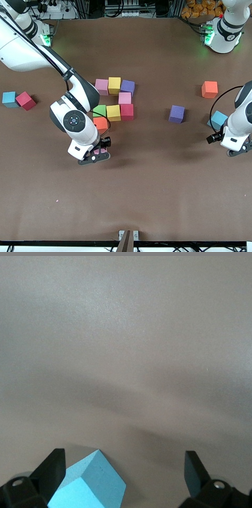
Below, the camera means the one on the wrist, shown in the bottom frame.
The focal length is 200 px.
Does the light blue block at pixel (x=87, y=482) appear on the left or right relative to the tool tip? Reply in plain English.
That's left.

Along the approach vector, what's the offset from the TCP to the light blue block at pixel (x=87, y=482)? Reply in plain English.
About 0.04 m.

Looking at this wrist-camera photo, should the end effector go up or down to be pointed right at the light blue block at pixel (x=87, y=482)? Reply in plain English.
Down, in the camera frame.

